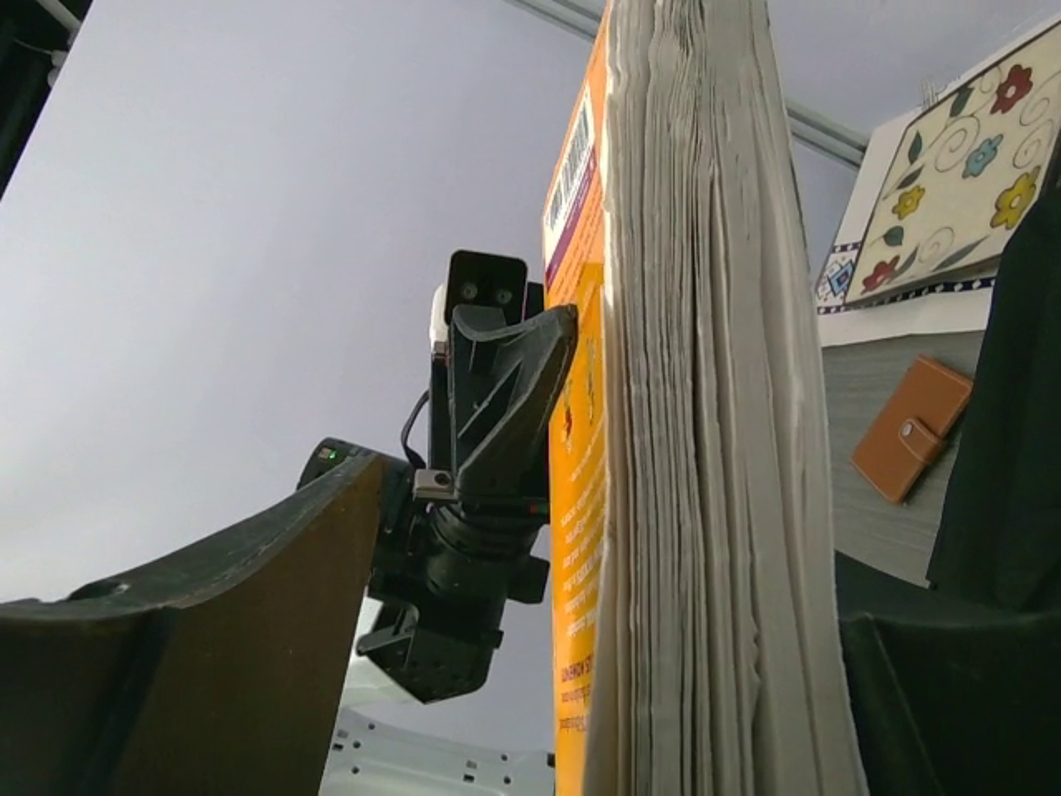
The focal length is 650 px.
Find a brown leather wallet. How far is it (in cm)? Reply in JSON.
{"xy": [904, 440], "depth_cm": 48.5}
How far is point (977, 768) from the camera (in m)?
0.05
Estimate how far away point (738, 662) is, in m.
0.06
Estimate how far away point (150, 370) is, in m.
0.75
